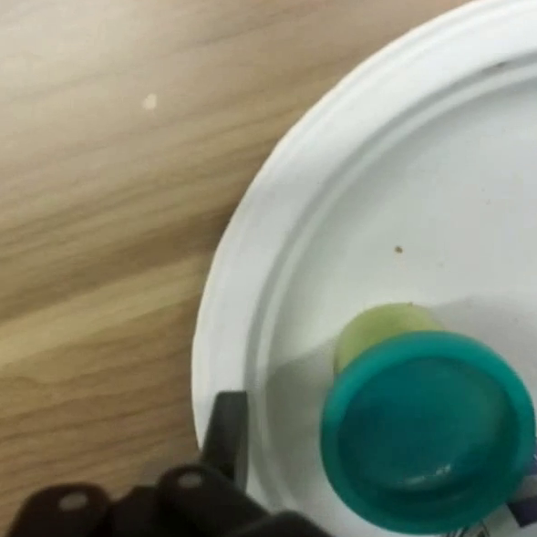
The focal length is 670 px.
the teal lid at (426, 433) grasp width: 5.2 centimetres.
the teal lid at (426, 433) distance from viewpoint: 16.0 centimetres.
